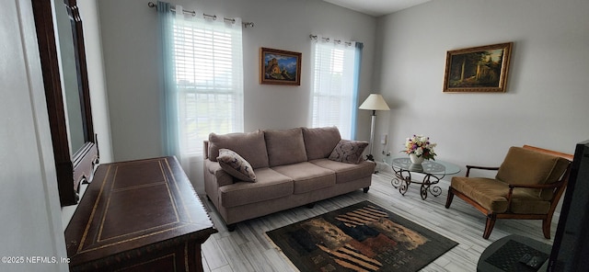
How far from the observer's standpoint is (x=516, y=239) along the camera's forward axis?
1588 mm

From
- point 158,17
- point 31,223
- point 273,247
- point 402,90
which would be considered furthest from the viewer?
point 402,90

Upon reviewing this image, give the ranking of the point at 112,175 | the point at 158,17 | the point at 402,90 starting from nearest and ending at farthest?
the point at 112,175
the point at 158,17
the point at 402,90

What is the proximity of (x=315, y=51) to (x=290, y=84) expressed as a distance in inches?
26.8

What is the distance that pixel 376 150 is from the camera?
4656 millimetres

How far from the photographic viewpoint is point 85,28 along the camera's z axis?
64.3 inches

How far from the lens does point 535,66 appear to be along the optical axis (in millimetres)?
2777

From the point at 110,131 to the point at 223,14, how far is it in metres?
1.85

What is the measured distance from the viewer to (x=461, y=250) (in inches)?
87.4

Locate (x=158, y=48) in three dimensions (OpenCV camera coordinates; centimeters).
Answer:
(-150, -97, 272)

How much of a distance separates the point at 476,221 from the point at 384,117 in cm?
221

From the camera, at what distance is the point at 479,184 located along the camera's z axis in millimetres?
2695

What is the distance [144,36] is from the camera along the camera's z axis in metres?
2.65

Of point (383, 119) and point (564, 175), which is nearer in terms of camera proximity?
point (564, 175)

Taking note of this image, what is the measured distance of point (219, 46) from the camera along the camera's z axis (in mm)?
3035

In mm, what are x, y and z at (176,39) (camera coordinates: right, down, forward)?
(-1332, -1083, 2770)

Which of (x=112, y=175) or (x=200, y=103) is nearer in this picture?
(x=112, y=175)

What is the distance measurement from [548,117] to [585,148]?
2.72 metres

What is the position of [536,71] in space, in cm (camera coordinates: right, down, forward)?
(273, -73, 278)

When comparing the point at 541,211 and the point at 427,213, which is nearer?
the point at 541,211

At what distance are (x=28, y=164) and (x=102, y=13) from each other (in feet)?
9.12

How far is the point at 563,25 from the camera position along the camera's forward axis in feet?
8.48

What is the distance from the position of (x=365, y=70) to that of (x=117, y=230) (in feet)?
14.3
